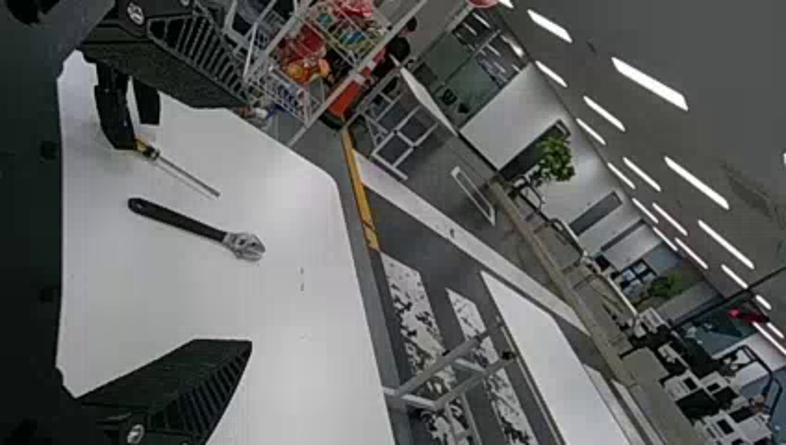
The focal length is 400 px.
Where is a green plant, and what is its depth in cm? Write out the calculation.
Pixel: (555, 169)
Edges: (545, 139), (554, 181)
Apparent size = √((554 − 545)² + (181 − 139)²) = 43 px
Real size ≈ 75.9 cm
Depth = focal length × real size ÷ apparent size = 400 × 75.9 ÷ 43 = 706.0 cm
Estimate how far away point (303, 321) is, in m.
0.602
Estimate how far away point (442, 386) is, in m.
2.162
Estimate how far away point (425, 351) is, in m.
2.275
